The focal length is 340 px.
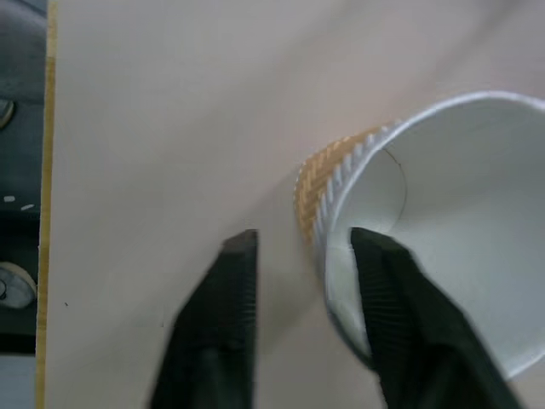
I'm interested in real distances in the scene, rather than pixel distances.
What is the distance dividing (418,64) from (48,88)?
170mm

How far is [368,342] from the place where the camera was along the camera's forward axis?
3.12 inches

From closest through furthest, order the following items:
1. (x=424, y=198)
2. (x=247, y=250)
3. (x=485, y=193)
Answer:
(x=247, y=250)
(x=485, y=193)
(x=424, y=198)

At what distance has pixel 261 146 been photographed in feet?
0.519

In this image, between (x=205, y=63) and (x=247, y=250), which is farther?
(x=205, y=63)

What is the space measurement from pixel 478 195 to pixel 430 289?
0.220 feet

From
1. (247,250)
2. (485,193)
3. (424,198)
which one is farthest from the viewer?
(424,198)

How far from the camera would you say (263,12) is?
0.148 meters

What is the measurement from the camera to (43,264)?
0.157 meters

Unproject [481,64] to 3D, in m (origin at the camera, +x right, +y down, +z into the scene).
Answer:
(0.106, -0.070, 0.166)

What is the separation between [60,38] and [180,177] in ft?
0.251

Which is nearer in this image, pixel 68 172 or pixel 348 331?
pixel 348 331

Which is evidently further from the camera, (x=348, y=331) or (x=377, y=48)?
(x=377, y=48)

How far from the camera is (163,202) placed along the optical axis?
0.157 meters

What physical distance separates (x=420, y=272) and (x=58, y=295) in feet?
0.534

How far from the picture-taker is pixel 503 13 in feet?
0.533

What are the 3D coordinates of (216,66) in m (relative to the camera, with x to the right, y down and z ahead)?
(-0.023, -0.061, 0.150)

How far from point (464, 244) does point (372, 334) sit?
0.235 ft

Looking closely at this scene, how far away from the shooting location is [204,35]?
0.147 metres

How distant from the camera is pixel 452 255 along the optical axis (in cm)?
12.8

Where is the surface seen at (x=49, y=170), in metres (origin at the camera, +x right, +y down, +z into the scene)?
(-0.100, -0.015, 0.152)

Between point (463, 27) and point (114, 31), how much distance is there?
162 millimetres

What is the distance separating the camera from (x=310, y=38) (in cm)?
15.3
